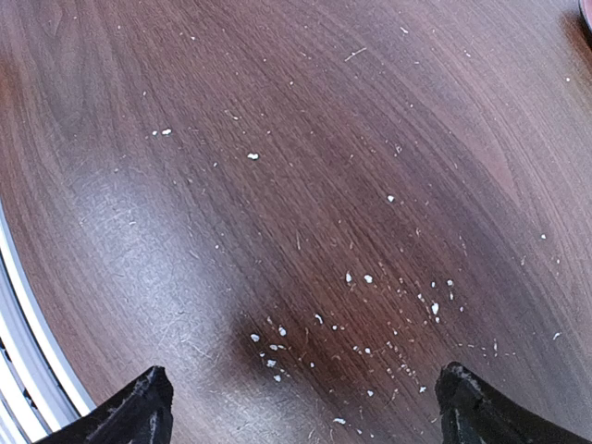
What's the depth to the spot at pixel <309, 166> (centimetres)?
15.4

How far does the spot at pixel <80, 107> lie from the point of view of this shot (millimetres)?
154

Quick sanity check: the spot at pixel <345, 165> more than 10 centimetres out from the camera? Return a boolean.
True

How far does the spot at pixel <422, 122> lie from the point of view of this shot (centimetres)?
16.2

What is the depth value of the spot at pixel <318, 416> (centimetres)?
13.5

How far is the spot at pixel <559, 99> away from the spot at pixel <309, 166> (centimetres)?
21.1

